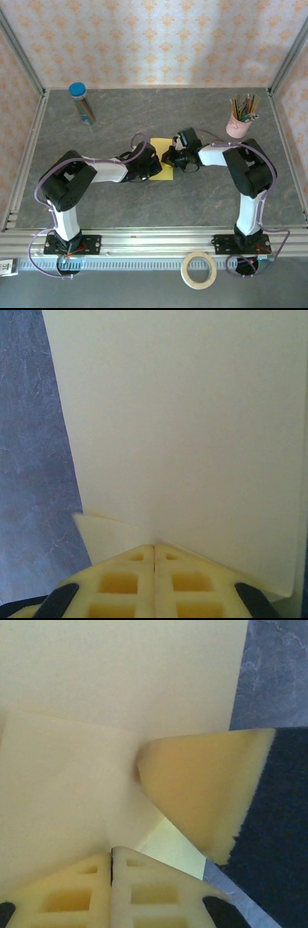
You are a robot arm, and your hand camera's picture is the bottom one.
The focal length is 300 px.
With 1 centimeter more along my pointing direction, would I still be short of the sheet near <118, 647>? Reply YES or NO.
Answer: YES.
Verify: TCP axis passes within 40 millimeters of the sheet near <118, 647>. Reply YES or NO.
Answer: NO.
